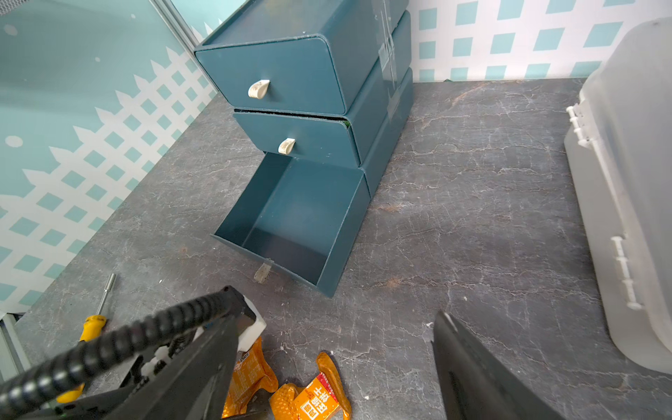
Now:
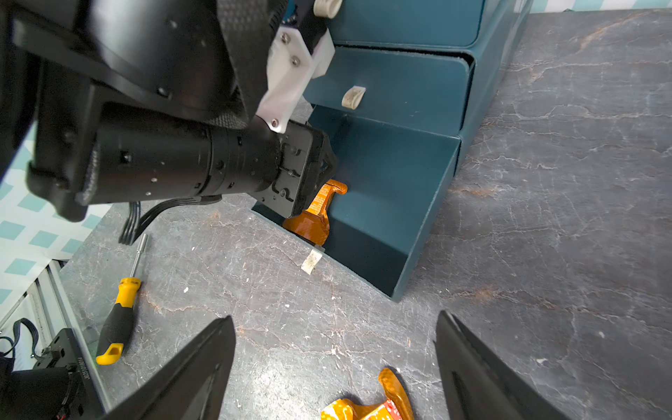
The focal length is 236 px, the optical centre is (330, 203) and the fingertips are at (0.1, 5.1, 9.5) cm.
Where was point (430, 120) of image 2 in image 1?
[339, 159]
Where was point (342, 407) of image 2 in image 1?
[287, 389]
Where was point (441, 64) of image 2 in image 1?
[331, 125]
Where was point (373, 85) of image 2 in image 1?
[299, 138]
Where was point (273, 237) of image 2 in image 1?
[234, 261]
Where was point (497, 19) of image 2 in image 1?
[364, 95]
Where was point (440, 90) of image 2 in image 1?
[337, 140]
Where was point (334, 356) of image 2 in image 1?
[282, 352]
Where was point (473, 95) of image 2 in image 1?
[362, 142]
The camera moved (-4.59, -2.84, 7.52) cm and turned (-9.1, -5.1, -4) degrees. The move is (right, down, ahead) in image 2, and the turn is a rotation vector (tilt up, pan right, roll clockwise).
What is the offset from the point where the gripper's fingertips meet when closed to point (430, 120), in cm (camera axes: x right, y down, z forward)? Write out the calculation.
In image 1: (339, 159)
Lens distortion: small
With the camera's turn undone = (339, 159) rotated by (9.1, 5.1, 4) degrees = (366, 120)
Shift in x = 366 − 430 = -64 px
Pixels from centre = 366 − 330 = 36 px
Depth = (focal length × move right − pixels from centre × move ahead) ÷ shift = (236 × (-4.59) − 36 × 7.52) ÷ (-64) = (-1083.24 − 270.72) ÷ (-64) = -1353.96 ÷ (-64) = 21.2 cm
Right of the camera ≈ 8.9 cm
Down from the camera ≈ -7.0 cm
Offset = (right, down, depth) − fingertips = (8.9, -7.0, 21.2) − (0.1, 5.1, 9.5) = (8.8, -12.1, 11.7) cm
Would the fingertips close on that exact spot? no
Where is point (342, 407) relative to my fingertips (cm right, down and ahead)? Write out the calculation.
In image 1: (287, 389)
Lens distortion: small
With the camera's turn undone = (287, 389) rotated by (9.1, 5.1, 4) degrees = (301, 330)
Shift in y = 330 − 407 = -77 px
Pixels from centre = 330 − 203 = 127 px
Depth = (focal length × move down − pixels from centre × move ahead) ÷ shift = (236 × (-2.84) − 127 × 7.52) ÷ (-77) = (-670.24 − 955.04) ÷ (-77) = -1625.28 ÷ (-77) = 21.1 cm
Right of the camera ≈ 1.0 cm
Down from the camera ≈ 17.1 cm
Offset = (right, down, depth) − fingertips = (1.0, 17.1, 21.1) − (0.1, 5.1, 9.5) = (0.9, 12.0, 11.6) cm
Would the fingertips close on that exact spot? no
